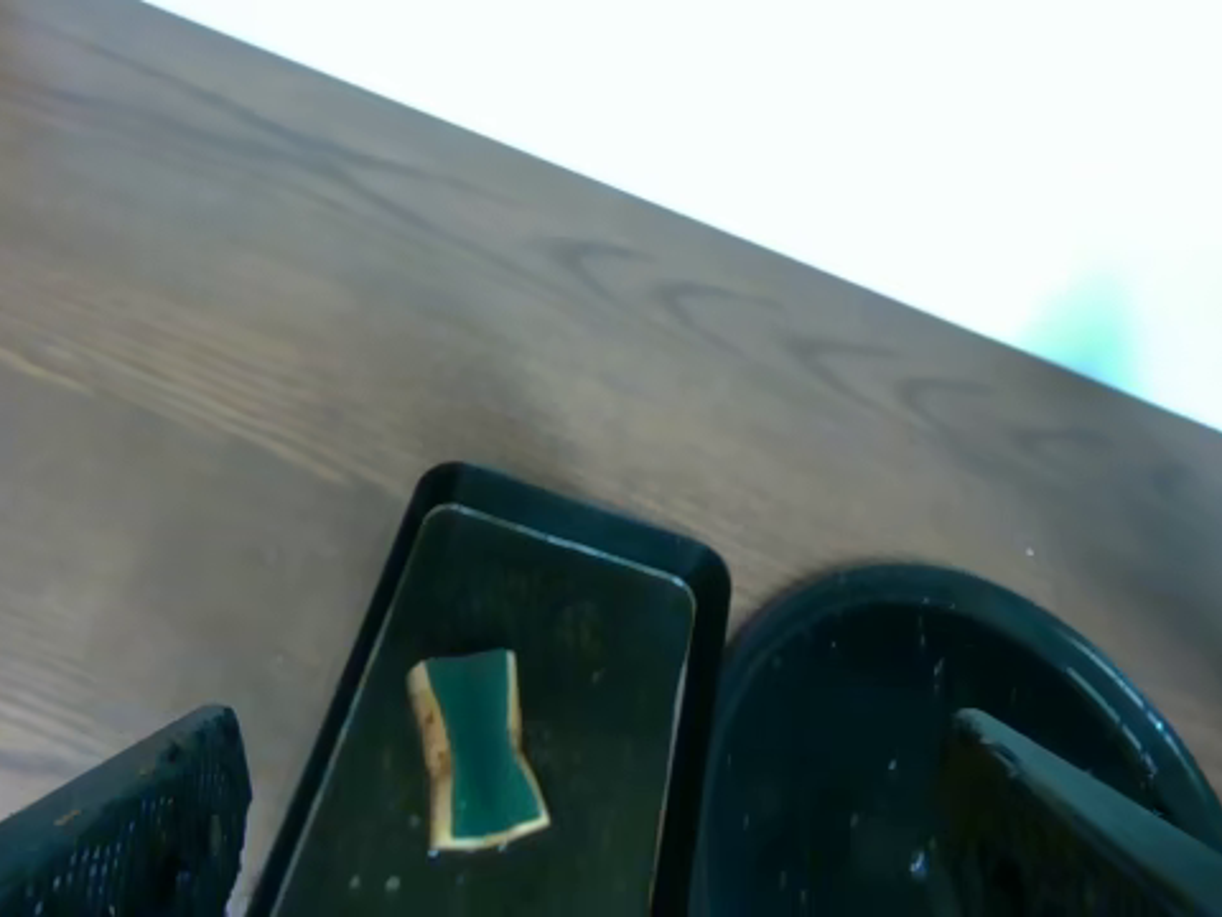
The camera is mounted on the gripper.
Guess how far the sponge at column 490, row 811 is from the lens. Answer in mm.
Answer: It's roughly 390 mm from the lens.
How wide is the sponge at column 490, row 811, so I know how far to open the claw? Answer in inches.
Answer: Maybe 1.8 in.
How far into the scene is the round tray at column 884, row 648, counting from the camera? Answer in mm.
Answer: 522 mm.
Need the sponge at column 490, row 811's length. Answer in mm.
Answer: Roughly 88 mm.
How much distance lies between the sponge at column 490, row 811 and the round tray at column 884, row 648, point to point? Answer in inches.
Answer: Approximately 10.7 in.
